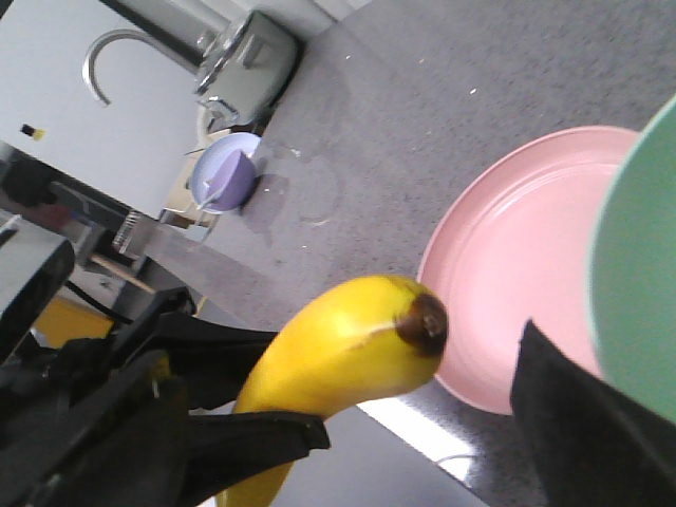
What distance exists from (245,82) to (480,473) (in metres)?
1.034

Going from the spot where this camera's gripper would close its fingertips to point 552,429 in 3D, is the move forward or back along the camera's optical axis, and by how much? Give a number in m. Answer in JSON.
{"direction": "back", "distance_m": 0.019}

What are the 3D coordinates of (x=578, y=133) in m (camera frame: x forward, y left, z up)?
(0.349, -0.162, 0.072)

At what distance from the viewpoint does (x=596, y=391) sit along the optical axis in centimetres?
8.8

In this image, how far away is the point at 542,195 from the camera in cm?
37.6

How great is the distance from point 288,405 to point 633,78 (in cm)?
33.7

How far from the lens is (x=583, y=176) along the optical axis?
1.154 feet

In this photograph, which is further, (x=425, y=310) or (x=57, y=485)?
(x=425, y=310)

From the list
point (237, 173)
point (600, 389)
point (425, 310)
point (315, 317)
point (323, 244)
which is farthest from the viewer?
point (237, 173)

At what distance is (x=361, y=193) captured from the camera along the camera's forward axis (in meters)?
0.613

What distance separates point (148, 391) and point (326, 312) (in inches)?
3.21

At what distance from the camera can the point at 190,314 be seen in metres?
0.283

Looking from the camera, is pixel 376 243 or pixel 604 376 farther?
pixel 376 243

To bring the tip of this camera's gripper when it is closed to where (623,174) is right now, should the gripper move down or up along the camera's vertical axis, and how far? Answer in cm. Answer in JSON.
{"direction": "up", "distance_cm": 6.0}

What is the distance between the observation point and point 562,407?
0.094 metres

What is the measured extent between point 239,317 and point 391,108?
1.154ft

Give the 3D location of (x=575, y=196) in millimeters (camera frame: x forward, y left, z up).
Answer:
(353, -162, 30)

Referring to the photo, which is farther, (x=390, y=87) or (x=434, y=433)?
(x=390, y=87)

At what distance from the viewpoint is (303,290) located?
609mm

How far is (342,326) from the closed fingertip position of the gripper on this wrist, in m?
0.046

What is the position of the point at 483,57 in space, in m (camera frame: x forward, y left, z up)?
(0.546, -0.155, 0.192)

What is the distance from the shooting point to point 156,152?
1.785 meters

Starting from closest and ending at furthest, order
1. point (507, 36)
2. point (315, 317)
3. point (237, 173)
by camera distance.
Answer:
1. point (315, 317)
2. point (507, 36)
3. point (237, 173)

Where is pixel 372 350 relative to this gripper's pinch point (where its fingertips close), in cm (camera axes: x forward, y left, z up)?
(3.7, -0.8, 0.0)

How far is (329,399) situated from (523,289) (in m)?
0.218

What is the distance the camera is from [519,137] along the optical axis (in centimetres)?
43.6

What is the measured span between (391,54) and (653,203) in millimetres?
595
